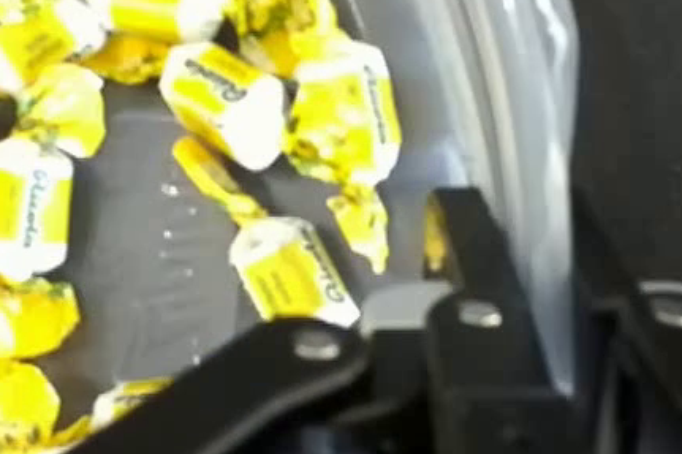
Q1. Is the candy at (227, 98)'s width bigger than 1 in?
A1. No.

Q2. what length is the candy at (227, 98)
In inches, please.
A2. Approximately 1.0 in.

